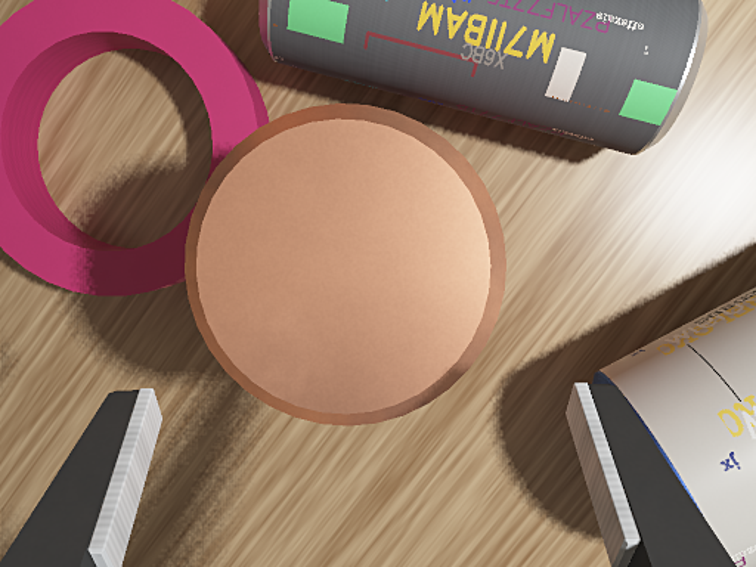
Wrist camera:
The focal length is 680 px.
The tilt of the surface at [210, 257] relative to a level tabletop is 0 deg.
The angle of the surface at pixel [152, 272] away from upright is 90 deg.
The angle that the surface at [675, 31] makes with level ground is 13 deg.
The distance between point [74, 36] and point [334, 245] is 14.9 centimeters.
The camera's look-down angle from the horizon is 84 deg.
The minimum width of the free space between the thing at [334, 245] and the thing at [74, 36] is 0.8 centimeters.
